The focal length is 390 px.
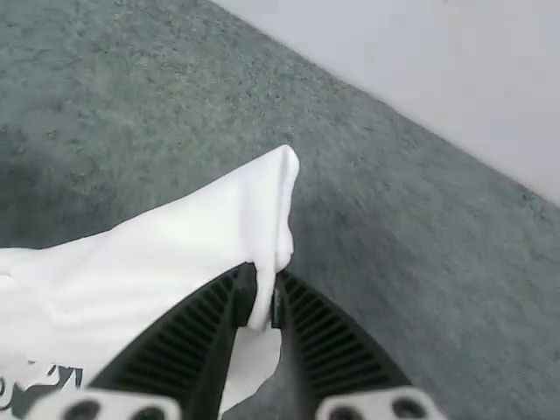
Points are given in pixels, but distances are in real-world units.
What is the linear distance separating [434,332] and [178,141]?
0.984 ft

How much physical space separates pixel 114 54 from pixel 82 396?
35.3cm

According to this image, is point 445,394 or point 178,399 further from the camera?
point 445,394

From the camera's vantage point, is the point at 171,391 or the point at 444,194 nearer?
the point at 171,391

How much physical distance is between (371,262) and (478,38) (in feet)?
0.720

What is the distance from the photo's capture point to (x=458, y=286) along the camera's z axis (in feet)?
1.325

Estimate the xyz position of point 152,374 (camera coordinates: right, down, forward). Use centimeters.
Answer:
(-2.9, 3.5, 8.4)

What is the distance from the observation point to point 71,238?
30.4 centimetres

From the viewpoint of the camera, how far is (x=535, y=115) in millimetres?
386

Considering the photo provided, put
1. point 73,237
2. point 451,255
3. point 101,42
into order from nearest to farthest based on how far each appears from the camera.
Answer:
1. point 73,237
2. point 101,42
3. point 451,255

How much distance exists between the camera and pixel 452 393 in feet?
1.214

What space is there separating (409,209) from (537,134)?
14.9cm

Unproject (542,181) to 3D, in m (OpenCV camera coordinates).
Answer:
(0.291, -0.033, 0.455)

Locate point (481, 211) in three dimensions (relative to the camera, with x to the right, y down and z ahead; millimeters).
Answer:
(214, 1, 440)

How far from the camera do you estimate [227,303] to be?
111 mm

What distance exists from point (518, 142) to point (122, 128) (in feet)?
1.296

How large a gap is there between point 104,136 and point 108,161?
0.87 inches

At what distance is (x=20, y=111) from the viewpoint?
31.9 cm

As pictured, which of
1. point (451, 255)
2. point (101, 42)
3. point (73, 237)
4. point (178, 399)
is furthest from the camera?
point (451, 255)

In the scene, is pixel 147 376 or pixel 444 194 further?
pixel 444 194

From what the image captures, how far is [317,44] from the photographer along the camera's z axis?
40.6 centimetres

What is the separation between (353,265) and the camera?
14.71 inches

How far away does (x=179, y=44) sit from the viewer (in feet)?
1.243
